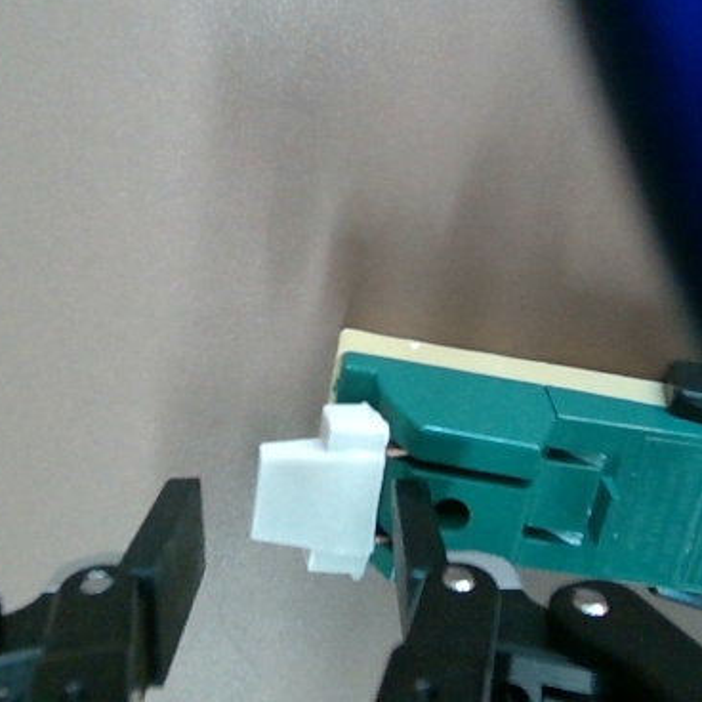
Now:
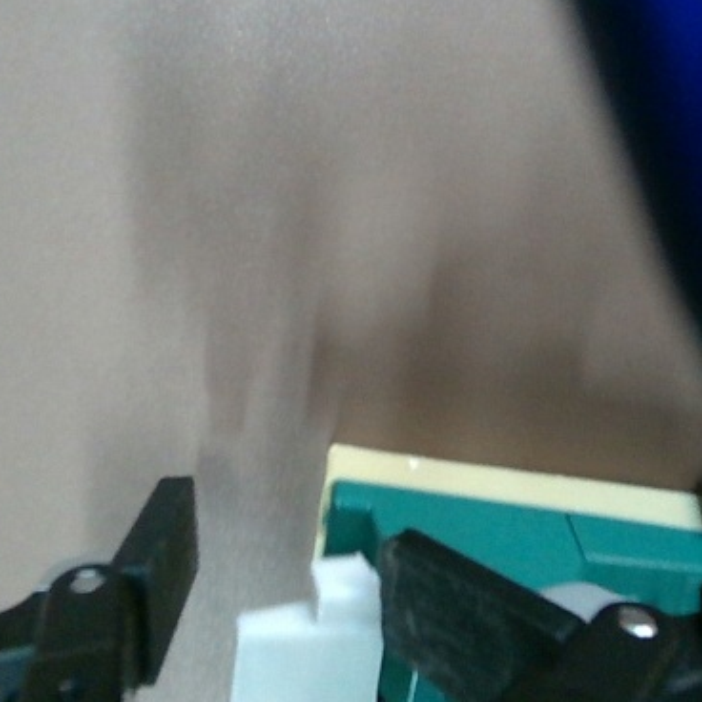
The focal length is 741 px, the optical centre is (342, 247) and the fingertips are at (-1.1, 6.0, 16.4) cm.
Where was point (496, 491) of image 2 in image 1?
[487, 368]
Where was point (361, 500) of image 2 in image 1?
[368, 367]
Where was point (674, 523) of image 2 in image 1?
[639, 399]
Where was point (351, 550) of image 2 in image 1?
[359, 400]
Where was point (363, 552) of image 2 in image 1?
[369, 402]
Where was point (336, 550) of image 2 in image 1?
[346, 399]
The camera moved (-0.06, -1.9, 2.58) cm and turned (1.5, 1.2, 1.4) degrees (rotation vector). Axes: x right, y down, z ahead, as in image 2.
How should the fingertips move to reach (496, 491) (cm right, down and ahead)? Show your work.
In image 1: (487, 368)
Lens distortion: small
Corrected for the turn = (487, 368) rotated by (-1.5, -1.2, -1.4) degrees = (475, 384)
Shift in y = 384 - 491 = -107 px
Pixels from centre = 384 - 247 = 137 px
Depth = (focal length · move down - pixels from centre · move ahead) / shift = (741 · (-1.9) - 137 · 2.58) / (-107) = (-1407.9 - 353.46) / (-107) = -1761.36 / (-107) = 16.5 cm
Right of the camera = (x - centre x) · depth / focal length = (496 - 342) · 16.5 / 741 = 3.4 cm
Down from the camera = (y - centre y) · depth / focal length = (491 - 247) · 16.5 / 741 = 5.4 cm
From the fingertips = (right, down, depth) - fingertips = (3.4, 5.4, 16.5) - (-1.1, 6.0, 16.4) = (4.5, -0.6, 0.1) cm
If I closed now, would that point be between the fingertips? maybe
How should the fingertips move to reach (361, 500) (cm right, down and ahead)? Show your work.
In image 1: (368, 367)
Lens distortion: small
Corrected for the turn = (368, 367) rotated by (-1.5, -1.2, -1.4) degrees = (356, 386)
Shift in y = 386 - 500 = -114 px
Pixels from centre = 386 - 247 = 139 px
Depth = (focal length · move down - pixels from centre · move ahead) / shift = (741 · (-1.9) - 139 · 2.58) / (-114) = (-1407.9 - 358.62) / (-114) = -1766.52 / (-114) = 15.5 cm
Right of the camera = (x - centre x) · depth / focal length = (361 - 342) · 15.5 / 741 = 0.4 cm
Down from the camera = (y - centre y) · depth / focal length = (500 - 247) · 15.5 / 741 = 5.3 cm
From the fingertips = (right, down, depth) - fingertips = (0.4, 5.3, 15.5) - (-1.1, 6.0, 16.4) = (1.5, -0.7, -0.9) cm
If I closed now, would that point be between the fingertips? yes
